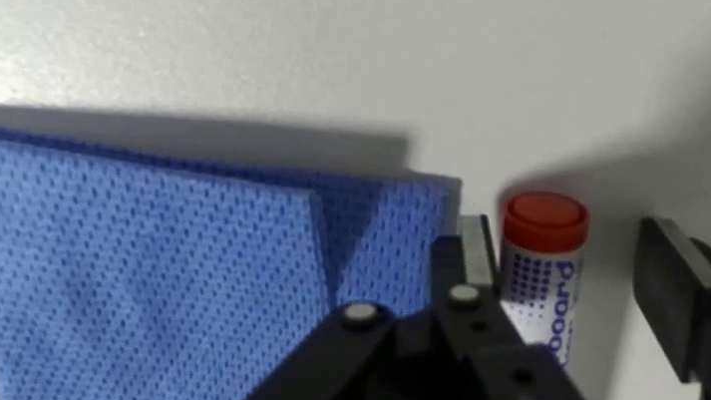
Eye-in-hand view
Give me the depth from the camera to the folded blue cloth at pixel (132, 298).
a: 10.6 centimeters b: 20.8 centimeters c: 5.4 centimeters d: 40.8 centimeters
b
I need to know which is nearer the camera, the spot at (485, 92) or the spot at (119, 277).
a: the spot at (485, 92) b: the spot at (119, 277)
a
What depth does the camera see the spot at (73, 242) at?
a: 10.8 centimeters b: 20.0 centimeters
b
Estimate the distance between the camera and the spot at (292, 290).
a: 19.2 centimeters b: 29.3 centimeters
a
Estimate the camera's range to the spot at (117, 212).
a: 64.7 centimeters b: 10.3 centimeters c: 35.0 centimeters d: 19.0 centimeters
d
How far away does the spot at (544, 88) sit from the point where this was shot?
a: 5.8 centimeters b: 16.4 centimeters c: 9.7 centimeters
b
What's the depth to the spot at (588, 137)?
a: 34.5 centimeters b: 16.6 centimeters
b
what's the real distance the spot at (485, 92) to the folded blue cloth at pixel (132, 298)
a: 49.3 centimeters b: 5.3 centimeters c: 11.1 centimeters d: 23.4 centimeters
c
